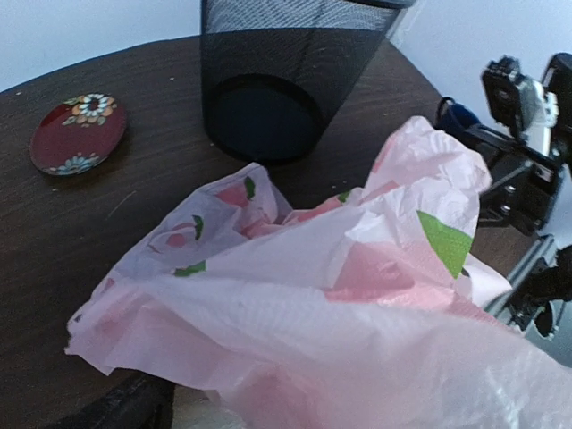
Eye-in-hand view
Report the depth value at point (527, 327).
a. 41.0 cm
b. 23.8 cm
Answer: a.
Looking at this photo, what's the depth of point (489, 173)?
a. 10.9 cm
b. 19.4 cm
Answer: b.
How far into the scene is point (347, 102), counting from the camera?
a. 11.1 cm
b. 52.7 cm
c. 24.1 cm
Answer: b.
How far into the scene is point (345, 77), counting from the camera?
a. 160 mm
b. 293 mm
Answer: b.
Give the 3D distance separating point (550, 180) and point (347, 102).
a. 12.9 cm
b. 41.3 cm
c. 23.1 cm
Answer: b.
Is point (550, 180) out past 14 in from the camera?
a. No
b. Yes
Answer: a.
